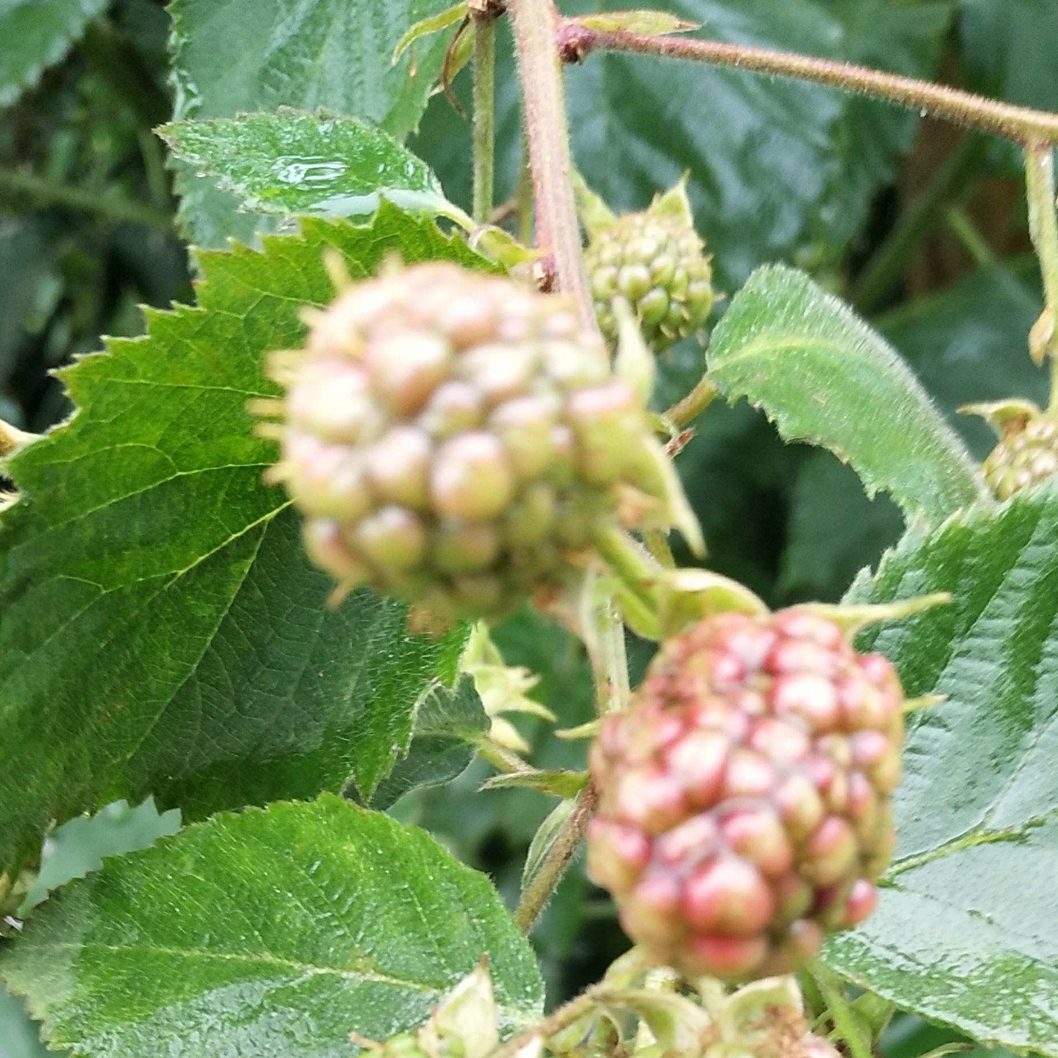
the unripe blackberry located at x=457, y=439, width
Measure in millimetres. ~19 millimetres
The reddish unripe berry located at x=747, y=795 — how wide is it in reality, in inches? ~0.6 inches
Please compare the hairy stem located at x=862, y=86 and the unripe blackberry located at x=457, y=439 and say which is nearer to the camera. The unripe blackberry
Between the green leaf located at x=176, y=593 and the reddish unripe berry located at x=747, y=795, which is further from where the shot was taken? The green leaf
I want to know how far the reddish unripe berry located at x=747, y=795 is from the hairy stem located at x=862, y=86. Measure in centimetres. ~8.5 centimetres
